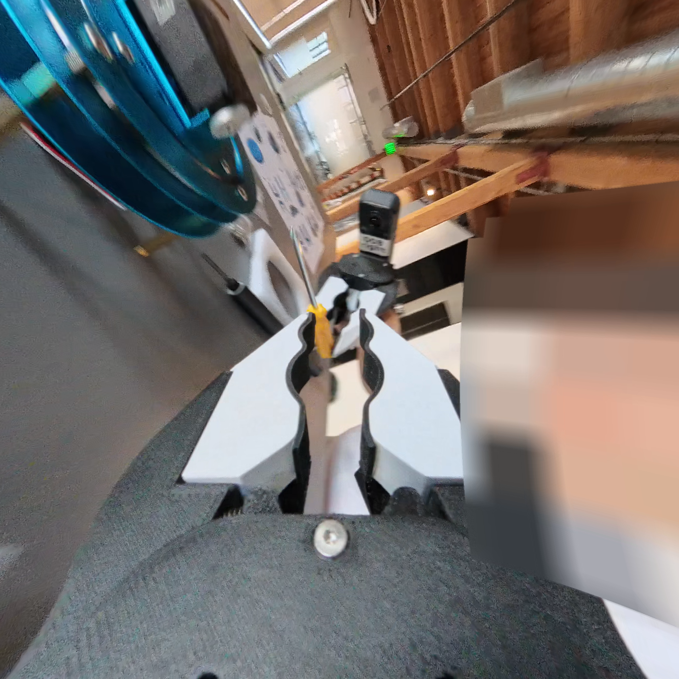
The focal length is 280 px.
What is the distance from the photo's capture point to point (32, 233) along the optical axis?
123mm

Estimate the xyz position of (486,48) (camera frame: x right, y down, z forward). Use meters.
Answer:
(1.887, -3.736, 3.659)

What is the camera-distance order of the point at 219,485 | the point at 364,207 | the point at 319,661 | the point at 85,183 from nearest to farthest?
the point at 319,661, the point at 219,485, the point at 85,183, the point at 364,207

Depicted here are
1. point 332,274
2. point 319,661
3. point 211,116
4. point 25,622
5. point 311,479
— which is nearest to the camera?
point 319,661

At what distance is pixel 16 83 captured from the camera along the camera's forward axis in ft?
0.293

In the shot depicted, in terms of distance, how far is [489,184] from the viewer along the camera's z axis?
2611 mm

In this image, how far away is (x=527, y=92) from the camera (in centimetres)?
222.4

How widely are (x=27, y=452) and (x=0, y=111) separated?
11.5 cm

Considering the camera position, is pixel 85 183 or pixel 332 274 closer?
pixel 85 183

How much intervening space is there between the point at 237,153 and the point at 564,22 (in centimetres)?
404.1

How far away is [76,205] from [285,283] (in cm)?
25.3

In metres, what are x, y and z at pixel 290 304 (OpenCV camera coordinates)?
(-0.065, -0.047, 0.380)

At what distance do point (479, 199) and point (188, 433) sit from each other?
10.616 ft

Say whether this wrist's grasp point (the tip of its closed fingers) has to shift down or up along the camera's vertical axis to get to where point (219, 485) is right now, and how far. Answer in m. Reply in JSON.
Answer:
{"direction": "down", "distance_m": 0.046}

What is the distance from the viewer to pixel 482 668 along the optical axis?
37 millimetres

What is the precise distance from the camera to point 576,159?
2159 millimetres

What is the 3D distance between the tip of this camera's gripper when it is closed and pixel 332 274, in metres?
0.201

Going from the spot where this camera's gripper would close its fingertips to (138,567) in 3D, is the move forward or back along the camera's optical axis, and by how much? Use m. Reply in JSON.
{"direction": "back", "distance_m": 0.106}

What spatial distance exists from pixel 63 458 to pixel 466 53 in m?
5.682

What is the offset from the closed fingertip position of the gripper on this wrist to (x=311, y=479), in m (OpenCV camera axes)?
(-0.026, 0.145, 0.113)

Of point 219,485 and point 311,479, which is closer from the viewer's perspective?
point 219,485

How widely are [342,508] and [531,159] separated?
3.308m

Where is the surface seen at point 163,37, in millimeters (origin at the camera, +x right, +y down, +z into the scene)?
(-67, -115, 109)

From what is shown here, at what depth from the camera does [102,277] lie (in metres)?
0.146

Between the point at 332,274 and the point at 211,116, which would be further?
the point at 332,274

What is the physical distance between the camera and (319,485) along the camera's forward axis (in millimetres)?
277

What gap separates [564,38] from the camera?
252.8 centimetres
